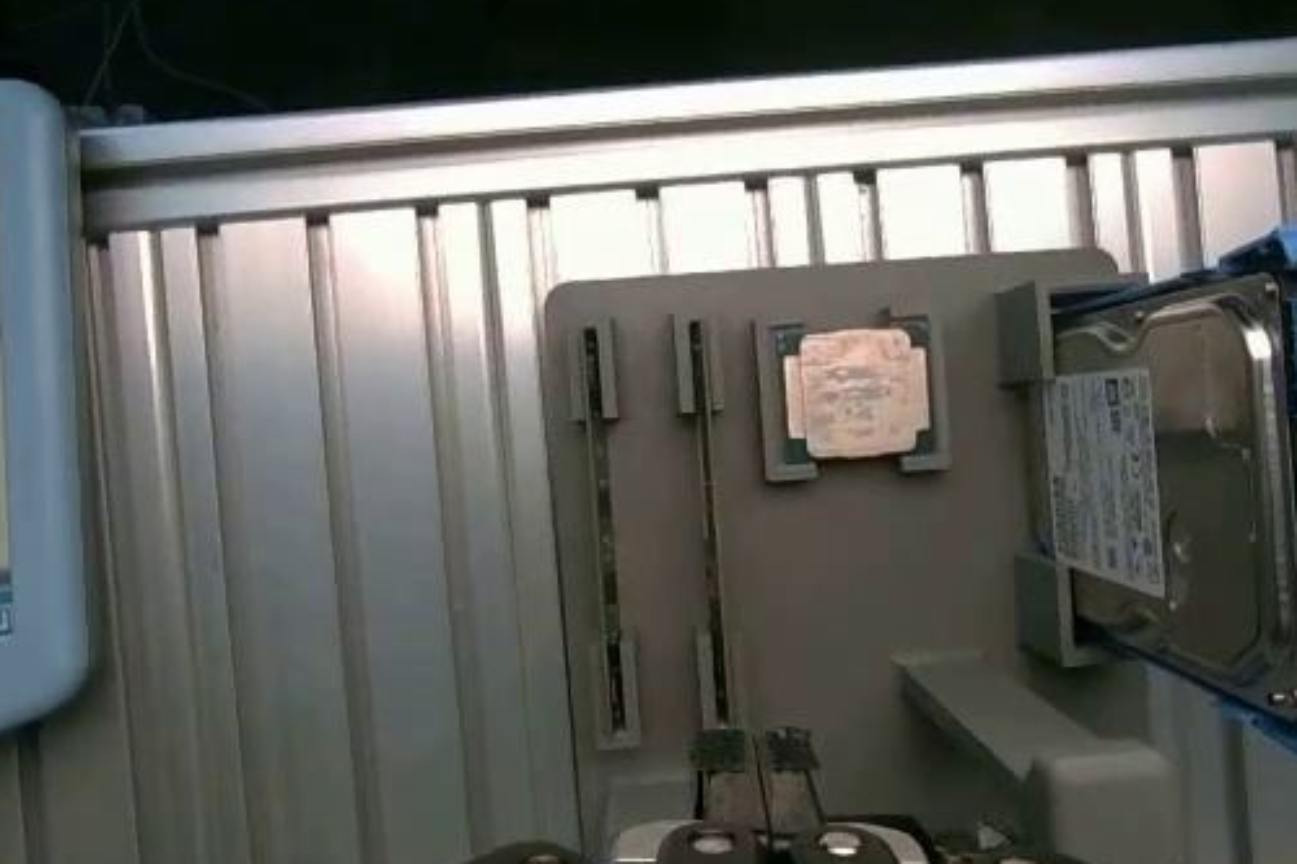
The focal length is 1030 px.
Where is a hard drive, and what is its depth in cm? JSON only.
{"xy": [1210, 538], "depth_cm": 24.7}
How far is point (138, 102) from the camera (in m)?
1.174
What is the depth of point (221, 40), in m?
1.171
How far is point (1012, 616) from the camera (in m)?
0.366
